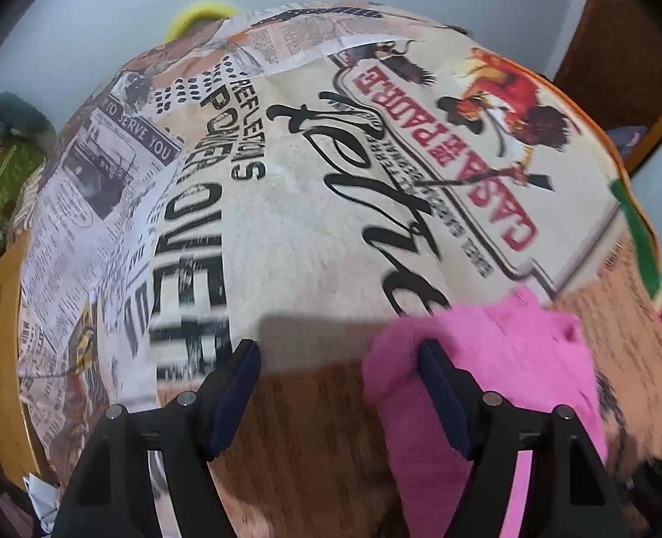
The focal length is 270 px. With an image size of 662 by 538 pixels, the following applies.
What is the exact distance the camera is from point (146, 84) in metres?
0.249

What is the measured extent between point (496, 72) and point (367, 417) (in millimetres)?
380

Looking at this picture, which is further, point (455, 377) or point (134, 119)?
point (134, 119)

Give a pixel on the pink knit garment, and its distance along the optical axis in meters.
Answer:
(495,365), 0.113 meters

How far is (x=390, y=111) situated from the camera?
0.835 feet

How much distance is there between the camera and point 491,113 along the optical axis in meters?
0.220

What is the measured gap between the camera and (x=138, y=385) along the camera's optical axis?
103 mm

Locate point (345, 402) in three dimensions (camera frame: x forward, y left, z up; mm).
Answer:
(128, -7, -68)

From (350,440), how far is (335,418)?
0.016 metres

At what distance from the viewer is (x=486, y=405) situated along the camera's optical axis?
67 mm

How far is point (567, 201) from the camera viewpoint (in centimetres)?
18.2

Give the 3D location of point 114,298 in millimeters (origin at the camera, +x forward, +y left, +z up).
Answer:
(162, 168, -22)

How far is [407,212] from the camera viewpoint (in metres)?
0.200

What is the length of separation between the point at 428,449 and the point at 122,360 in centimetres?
17.3

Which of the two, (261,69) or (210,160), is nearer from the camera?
(210,160)

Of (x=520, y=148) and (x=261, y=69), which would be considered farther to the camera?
(x=261, y=69)

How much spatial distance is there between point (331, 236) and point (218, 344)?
0.086 m

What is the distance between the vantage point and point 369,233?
6.65 inches
